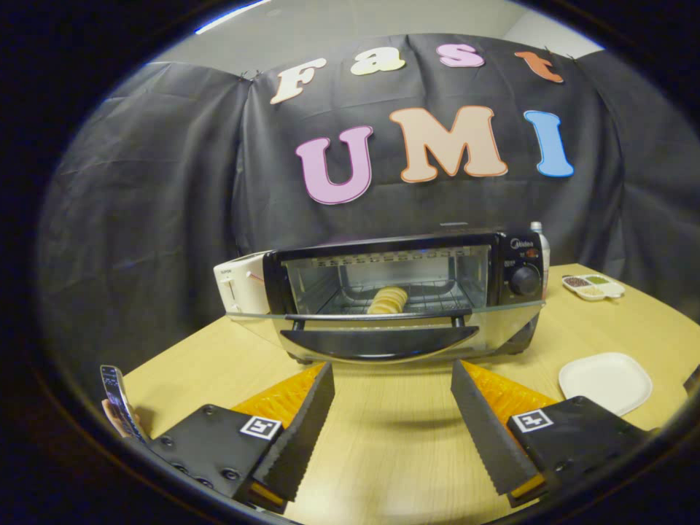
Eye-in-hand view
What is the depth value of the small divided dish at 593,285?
Looks like 349mm.
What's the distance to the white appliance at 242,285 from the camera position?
532mm from the camera.
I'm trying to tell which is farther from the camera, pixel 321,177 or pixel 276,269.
Pixel 321,177 is the more distant one.
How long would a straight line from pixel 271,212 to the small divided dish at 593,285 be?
My estimate is 1083mm.
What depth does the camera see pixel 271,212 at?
Roughly 885mm from the viewpoint.
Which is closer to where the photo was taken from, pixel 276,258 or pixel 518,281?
pixel 518,281
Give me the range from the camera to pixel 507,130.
Roughly 539mm.
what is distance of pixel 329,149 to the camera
I'd estimate 760mm.
